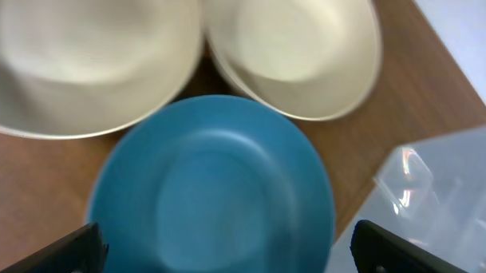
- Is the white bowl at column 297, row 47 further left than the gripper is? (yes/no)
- No
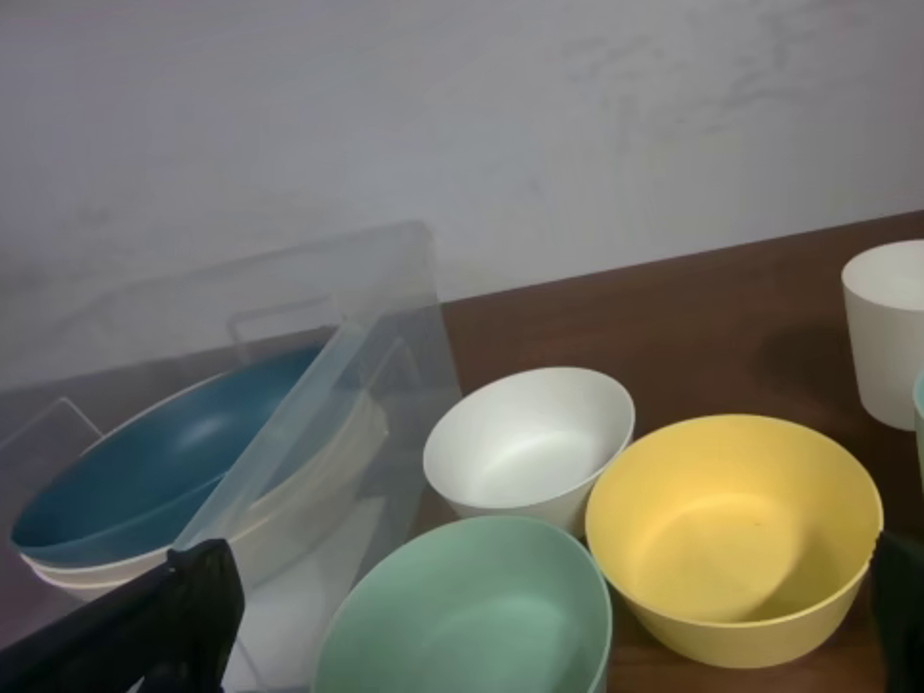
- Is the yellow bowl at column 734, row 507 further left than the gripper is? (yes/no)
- No
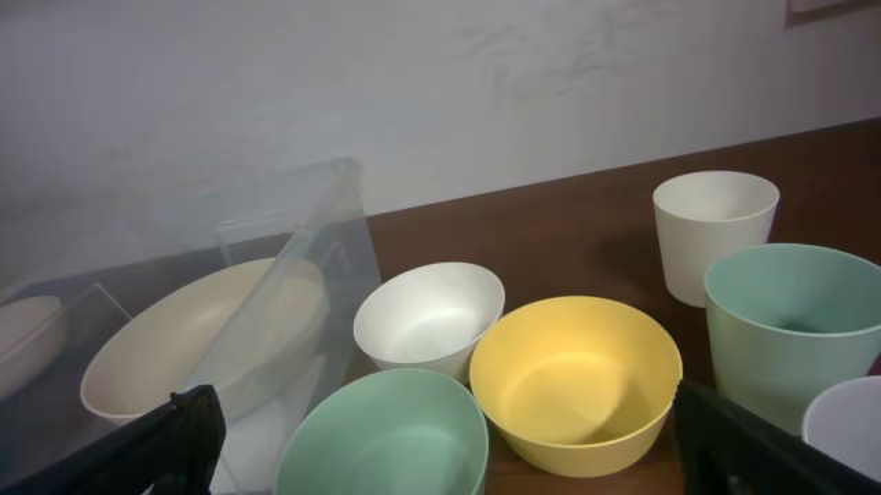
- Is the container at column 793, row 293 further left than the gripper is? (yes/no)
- No
